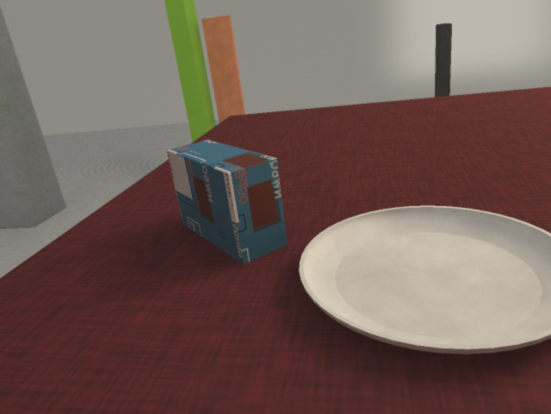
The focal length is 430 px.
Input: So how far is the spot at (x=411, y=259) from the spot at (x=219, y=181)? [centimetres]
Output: 15.1
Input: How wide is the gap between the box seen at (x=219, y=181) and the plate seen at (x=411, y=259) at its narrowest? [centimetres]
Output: 3.0
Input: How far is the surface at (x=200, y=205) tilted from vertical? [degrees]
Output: 0
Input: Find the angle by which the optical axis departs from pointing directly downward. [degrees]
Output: 68
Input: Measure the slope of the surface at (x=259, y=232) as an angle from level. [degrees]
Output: 90
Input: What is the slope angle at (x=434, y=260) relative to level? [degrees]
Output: 0
